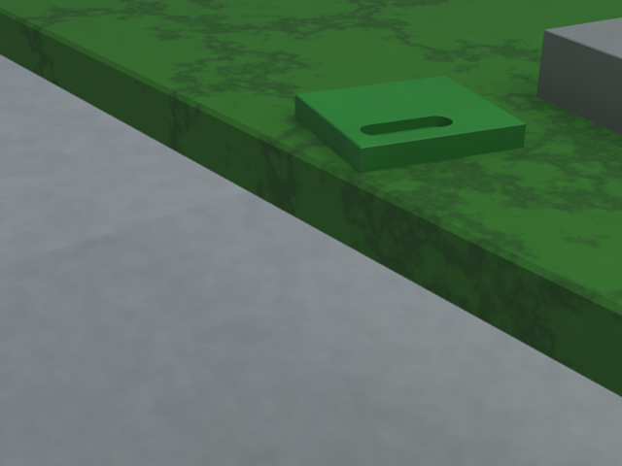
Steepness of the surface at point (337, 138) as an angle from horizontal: 90°
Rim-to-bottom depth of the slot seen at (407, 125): 5 millimetres
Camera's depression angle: 27°
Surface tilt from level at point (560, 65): 90°
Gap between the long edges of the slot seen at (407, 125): 12 millimetres
